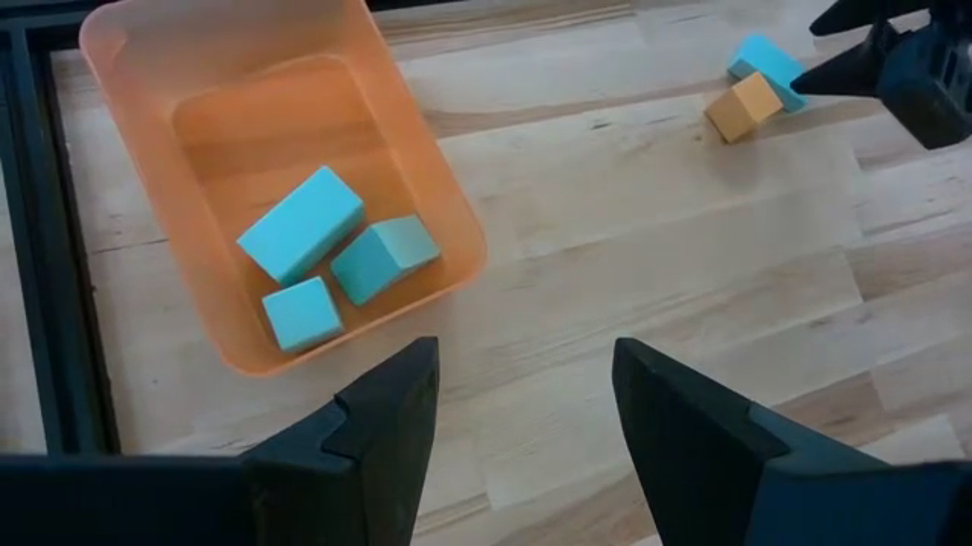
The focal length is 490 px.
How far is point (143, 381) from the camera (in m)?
0.255
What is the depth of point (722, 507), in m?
0.068
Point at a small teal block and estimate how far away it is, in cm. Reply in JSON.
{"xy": [319, 213], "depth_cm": 25.8}
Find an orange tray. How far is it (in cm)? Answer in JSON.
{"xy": [254, 90], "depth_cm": 29.5}
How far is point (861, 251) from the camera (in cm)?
35.9
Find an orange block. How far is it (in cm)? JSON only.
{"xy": [747, 103], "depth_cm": 32.7}
